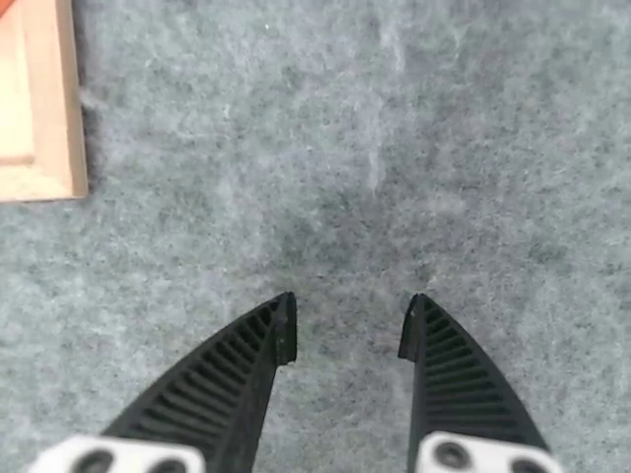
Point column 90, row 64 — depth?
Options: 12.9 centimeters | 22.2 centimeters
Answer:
12.9 centimeters
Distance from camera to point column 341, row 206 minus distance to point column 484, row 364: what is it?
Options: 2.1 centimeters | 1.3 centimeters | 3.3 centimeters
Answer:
3.3 centimeters
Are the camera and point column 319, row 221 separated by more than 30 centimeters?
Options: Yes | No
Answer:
No
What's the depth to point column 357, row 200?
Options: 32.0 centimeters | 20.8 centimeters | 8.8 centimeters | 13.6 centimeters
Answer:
13.6 centimeters
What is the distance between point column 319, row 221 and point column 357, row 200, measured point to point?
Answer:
1.3 centimeters
